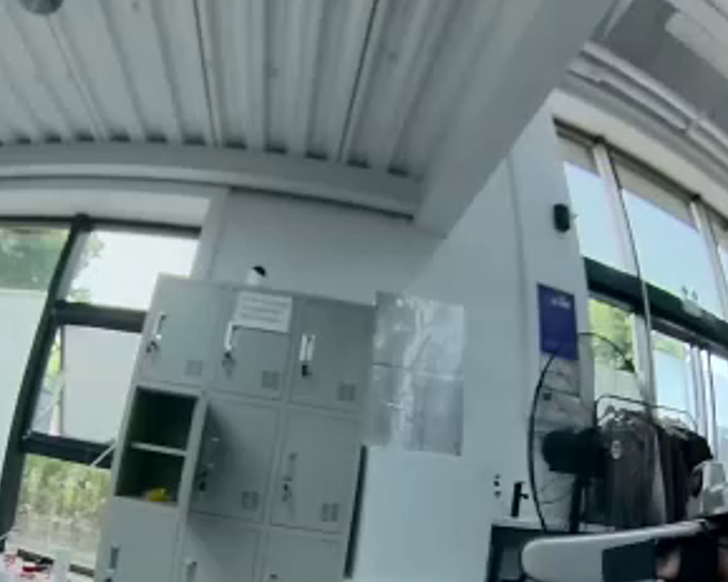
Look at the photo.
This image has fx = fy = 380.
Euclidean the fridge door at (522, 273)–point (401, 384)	Not in this picture.
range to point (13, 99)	5.3 feet.
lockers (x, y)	(273, 447)
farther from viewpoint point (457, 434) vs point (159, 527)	Point (457, 434).
